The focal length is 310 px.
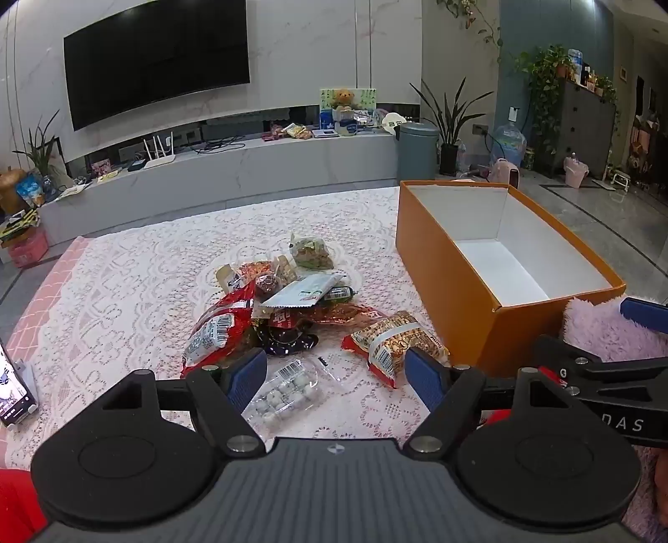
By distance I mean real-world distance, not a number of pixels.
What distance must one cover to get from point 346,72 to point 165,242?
1.76 m

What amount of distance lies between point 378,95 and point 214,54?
1109 mm

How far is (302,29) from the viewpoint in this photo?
1472 millimetres

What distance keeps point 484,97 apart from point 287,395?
263.4 centimetres

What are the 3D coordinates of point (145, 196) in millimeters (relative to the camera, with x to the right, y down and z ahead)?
(-1141, -492, 1581)

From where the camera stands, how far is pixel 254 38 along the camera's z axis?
1.43 metres

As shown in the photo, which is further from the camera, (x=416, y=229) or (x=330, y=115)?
(x=330, y=115)

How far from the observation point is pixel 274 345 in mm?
340

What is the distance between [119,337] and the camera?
365 millimetres

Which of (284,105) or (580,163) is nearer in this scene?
(284,105)

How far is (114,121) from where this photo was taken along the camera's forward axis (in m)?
1.45

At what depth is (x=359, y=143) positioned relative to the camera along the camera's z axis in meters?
1.78

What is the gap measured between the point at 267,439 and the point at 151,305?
0.29 metres

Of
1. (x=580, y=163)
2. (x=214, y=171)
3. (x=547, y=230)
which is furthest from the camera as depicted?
(x=580, y=163)

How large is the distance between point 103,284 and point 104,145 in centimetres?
177.1

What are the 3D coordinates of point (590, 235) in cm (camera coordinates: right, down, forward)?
(156.4, -26.5, 144.6)

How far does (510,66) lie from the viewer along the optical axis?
72.52 inches

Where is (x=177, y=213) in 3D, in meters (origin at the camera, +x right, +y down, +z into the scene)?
(-0.959, -0.389, 1.688)

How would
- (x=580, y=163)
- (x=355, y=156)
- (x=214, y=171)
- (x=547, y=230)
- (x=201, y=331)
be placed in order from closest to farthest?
1. (x=201, y=331)
2. (x=547, y=230)
3. (x=214, y=171)
4. (x=355, y=156)
5. (x=580, y=163)

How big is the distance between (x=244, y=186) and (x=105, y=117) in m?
1.07

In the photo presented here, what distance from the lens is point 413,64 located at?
1.77 meters

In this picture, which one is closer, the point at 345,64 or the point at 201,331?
the point at 201,331

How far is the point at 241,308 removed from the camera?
0.31 metres
